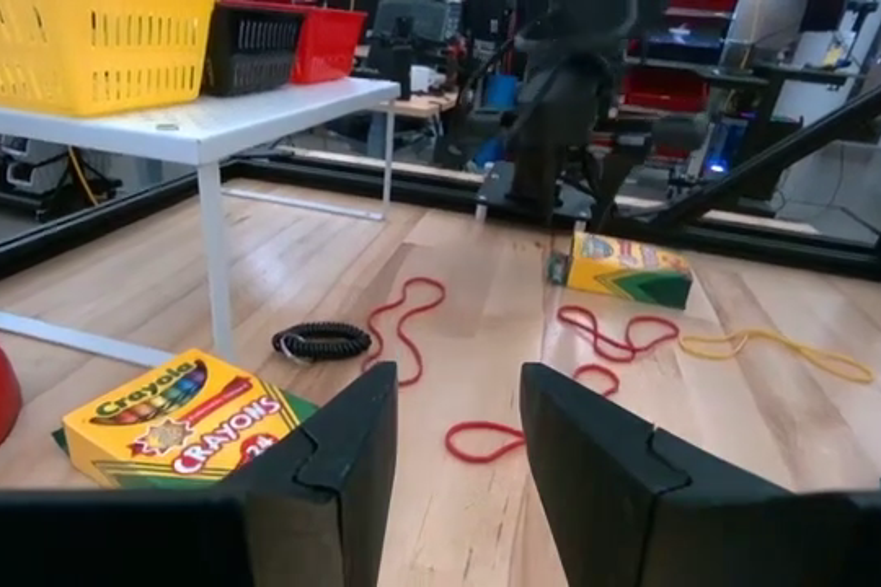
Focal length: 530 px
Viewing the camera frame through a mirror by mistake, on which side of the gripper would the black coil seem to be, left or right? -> Right.
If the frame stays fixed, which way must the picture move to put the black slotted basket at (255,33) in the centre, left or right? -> Right.
